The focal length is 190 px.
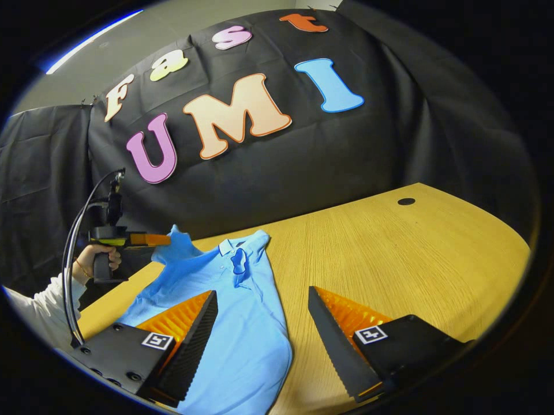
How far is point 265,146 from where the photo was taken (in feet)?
2.01

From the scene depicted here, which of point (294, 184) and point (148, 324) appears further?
point (294, 184)

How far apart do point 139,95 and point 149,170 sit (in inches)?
19.64

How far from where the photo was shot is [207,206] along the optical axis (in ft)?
2.29

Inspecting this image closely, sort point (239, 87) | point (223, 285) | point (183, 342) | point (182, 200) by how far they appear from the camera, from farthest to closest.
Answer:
point (182, 200)
point (239, 87)
point (223, 285)
point (183, 342)

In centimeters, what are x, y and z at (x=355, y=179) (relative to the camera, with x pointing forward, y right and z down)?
(61.3, 28.2, -11.3)

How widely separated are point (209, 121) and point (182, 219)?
47.4cm

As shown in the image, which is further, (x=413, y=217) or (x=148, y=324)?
(x=413, y=217)

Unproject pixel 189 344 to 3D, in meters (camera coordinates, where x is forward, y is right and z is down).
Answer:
(0.061, -0.043, 0.080)

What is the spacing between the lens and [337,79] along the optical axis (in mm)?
513

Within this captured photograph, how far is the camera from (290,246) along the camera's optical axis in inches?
17.48

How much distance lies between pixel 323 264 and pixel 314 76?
71.3 cm

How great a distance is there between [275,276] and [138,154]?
81.2cm

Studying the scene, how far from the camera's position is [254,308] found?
0.25 metres

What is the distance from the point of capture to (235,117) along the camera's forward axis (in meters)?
0.59

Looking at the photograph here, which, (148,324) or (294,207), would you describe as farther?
(294,207)

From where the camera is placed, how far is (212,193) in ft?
2.23

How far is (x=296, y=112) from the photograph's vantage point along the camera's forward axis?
0.57m

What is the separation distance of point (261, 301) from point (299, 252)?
168mm

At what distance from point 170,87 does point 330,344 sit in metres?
1.02

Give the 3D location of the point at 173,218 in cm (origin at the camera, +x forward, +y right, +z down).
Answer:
(71.6, -44.7, 5.4)

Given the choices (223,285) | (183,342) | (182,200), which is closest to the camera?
(183,342)

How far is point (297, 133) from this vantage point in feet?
1.93
